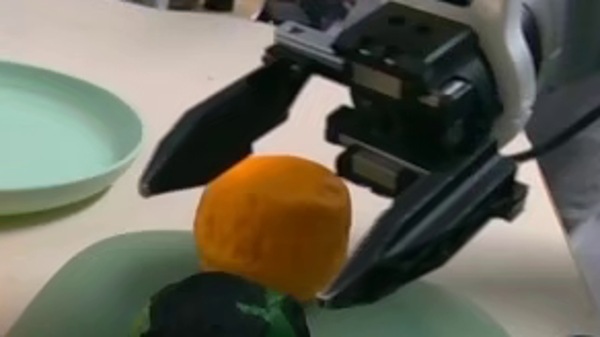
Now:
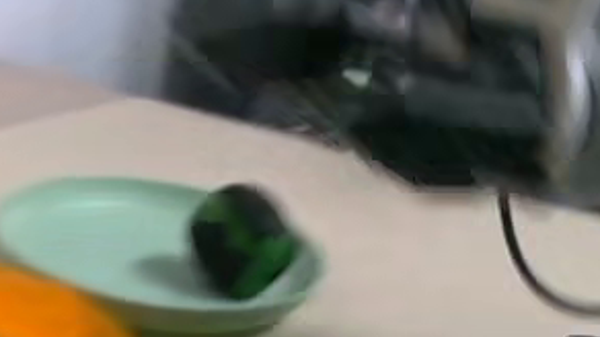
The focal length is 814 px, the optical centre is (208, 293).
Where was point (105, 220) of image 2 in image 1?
out of view
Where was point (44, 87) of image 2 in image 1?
out of view
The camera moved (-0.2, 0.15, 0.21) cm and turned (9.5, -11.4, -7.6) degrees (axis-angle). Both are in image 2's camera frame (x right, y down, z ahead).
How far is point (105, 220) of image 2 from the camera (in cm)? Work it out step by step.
Same point in image 1: out of view, so can't triangulate
Estimated depth ~ 52.7 cm
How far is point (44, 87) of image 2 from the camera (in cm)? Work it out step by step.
Same point in image 1: out of view, so can't triangulate
Estimated depth ~ 88.9 cm
